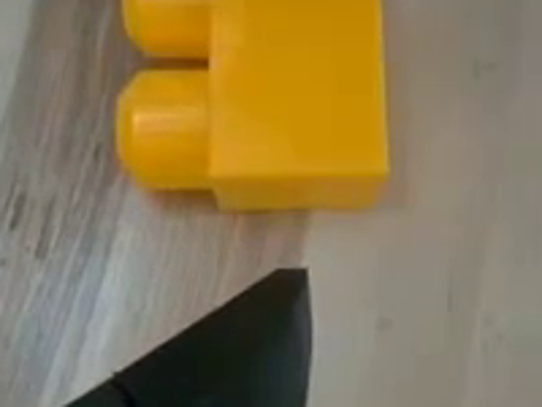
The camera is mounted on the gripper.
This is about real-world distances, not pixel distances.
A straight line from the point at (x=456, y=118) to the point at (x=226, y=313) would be 14.1 cm long.
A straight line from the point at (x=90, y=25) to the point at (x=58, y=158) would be 3.5 cm long.
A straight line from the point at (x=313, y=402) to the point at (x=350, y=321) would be 2.0 cm long.
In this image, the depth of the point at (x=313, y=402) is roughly 20.6 cm.
